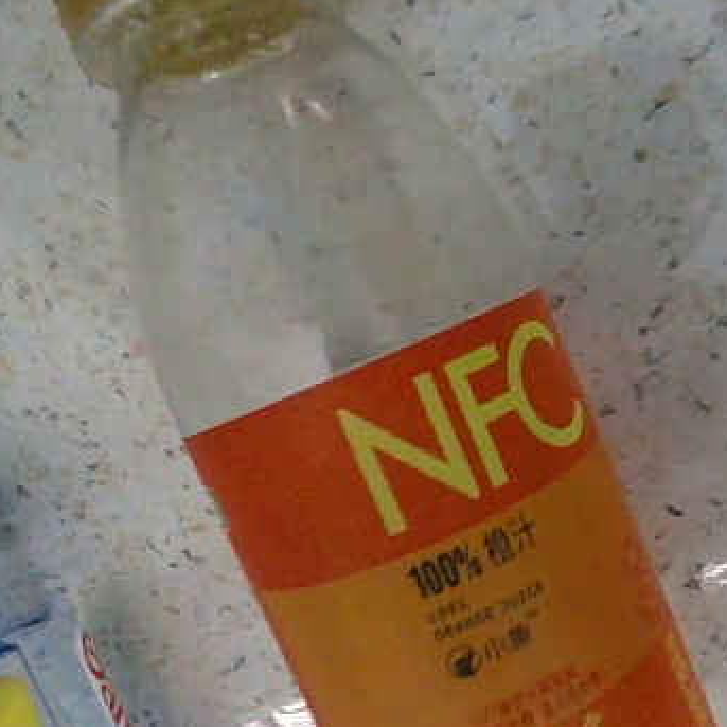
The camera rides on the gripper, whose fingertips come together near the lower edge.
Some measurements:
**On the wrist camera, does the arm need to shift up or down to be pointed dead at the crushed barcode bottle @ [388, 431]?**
Up

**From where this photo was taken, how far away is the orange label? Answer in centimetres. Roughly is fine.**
10 cm

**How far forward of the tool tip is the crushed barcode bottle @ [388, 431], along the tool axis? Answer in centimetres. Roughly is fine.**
2 cm

